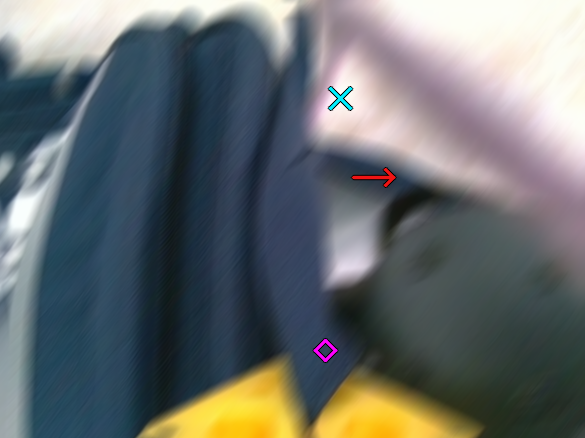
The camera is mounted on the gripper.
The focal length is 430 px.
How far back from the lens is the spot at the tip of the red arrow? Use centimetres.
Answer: 37.8 cm
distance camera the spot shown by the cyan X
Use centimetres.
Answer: 42.7 cm
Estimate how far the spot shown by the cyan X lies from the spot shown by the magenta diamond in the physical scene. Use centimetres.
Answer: 37.8 cm
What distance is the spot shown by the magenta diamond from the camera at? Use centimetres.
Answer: 7.9 cm
